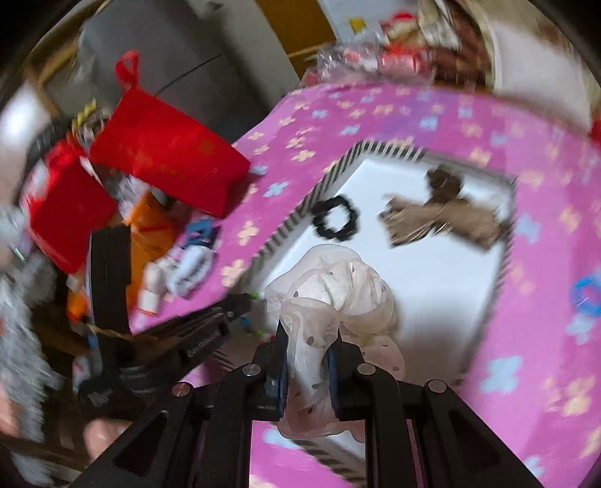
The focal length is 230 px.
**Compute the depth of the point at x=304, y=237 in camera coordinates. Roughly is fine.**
28 cm

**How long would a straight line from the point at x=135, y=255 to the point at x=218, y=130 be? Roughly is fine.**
97 cm

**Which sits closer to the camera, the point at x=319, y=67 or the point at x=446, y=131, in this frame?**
The point at x=446, y=131

